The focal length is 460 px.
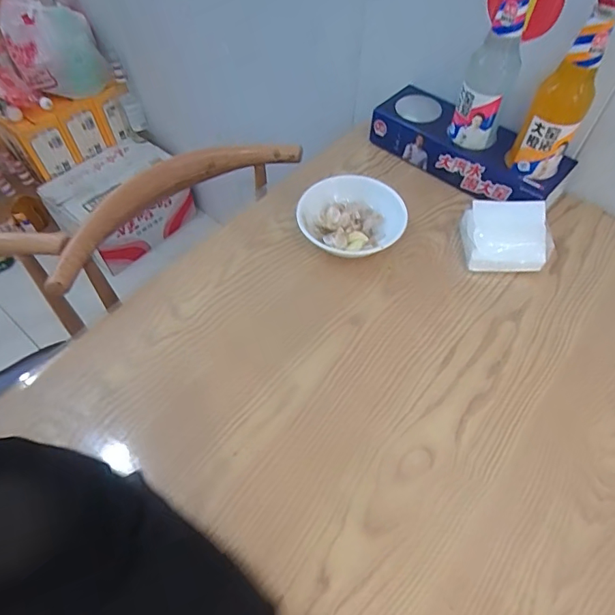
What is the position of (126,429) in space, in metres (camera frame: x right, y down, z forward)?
(-0.199, 0.135, 0.510)

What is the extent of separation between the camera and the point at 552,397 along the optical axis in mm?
530

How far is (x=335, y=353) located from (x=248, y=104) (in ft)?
4.47

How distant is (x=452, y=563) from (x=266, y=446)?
0.21 metres

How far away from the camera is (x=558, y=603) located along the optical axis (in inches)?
16.51

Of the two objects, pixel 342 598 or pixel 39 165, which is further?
pixel 39 165

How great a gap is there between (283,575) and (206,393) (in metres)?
0.21

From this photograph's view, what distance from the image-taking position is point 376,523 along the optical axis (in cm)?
46.0

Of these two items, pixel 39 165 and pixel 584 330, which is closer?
pixel 584 330

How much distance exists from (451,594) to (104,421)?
393mm

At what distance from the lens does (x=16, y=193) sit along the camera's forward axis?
1.39m

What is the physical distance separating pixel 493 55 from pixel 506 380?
418 mm

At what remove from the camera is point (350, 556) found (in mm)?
445

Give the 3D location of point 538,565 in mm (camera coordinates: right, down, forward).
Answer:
(218, 243, 436)

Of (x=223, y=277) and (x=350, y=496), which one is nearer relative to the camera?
(x=350, y=496)

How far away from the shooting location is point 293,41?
1.43 meters

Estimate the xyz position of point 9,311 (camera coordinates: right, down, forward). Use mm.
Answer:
(-938, 14, 1459)

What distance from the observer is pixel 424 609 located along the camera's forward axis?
41.8cm

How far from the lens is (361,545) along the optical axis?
449mm

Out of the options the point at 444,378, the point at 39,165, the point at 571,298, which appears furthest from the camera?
the point at 39,165

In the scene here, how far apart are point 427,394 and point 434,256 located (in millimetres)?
209

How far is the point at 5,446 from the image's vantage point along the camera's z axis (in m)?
0.27

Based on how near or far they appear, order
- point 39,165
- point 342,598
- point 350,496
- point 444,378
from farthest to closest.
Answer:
point 39,165 → point 444,378 → point 350,496 → point 342,598
